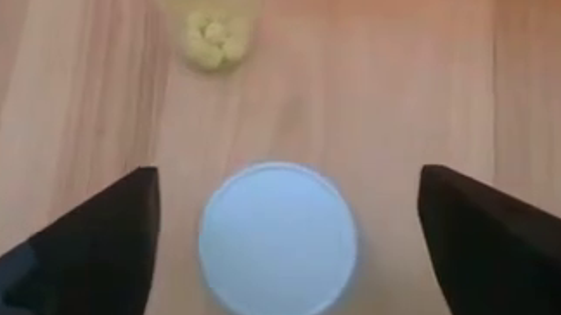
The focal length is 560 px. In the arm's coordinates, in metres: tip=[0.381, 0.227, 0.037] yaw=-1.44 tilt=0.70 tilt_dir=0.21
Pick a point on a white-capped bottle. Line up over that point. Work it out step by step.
White-capped bottle: at (279, 243)
Going straight down, the gripper lands at: (304, 197)
Gap right in the image ≈ -0.005 m
Gap up in the image ≈ -0.010 m
Image right, in the arm's axes = (cos(yaw), sin(yaw)) = (cos(-1.44), sin(-1.44)) = (0.130, -0.991)
Image up, in the arm's axes = (-sin(yaw), cos(yaw)) = (0.991, 0.130)
Move = gap right * image right + gap up * image up = -0.005 * (0.130, -0.991) + (-0.010) * (0.991, 0.130) = (-0.011, 0.004) m
Goal = tip + move = (0.381, 0.227) + (-0.011, 0.004) = (0.370, 0.231) m
Distance to move = sqrt((-0.011)^2 + 0.004^2) = 0.012 m
Already lined up (within 0.02 m)? 0.012 < 0.02, so yes
